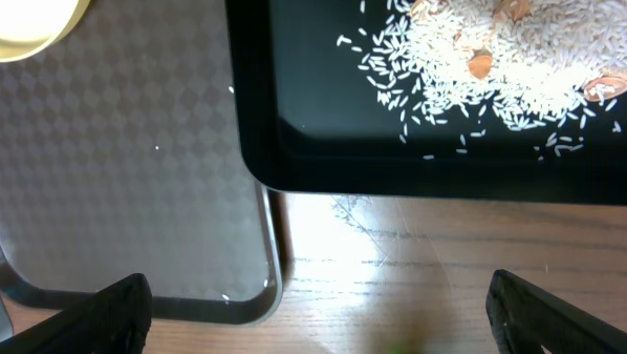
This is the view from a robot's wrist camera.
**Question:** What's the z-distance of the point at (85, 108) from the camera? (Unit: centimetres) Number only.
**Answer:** 25.1

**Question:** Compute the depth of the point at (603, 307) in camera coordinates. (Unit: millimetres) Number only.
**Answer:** 221

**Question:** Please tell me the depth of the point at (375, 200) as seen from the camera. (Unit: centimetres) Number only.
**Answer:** 23.0

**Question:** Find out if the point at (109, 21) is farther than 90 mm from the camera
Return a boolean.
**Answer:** True

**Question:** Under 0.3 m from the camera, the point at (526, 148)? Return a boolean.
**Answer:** True

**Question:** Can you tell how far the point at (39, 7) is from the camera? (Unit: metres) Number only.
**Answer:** 0.231

